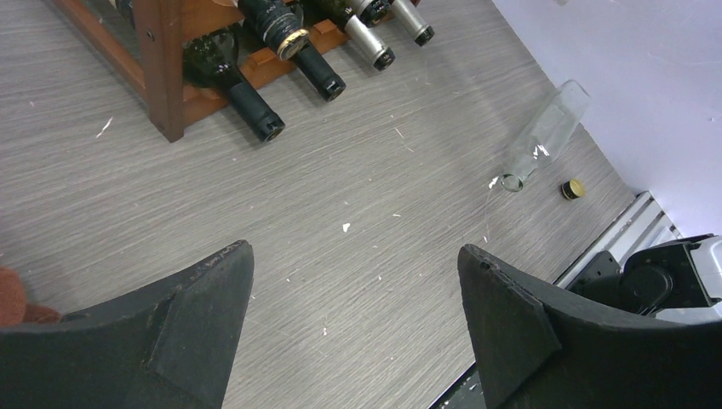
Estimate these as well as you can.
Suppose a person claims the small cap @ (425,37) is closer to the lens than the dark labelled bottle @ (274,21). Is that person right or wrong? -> Wrong
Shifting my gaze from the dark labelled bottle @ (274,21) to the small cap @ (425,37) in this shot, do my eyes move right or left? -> Right
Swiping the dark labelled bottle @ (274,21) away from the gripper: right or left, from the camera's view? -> Left
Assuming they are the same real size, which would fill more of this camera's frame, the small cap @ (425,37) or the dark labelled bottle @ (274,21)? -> The dark labelled bottle
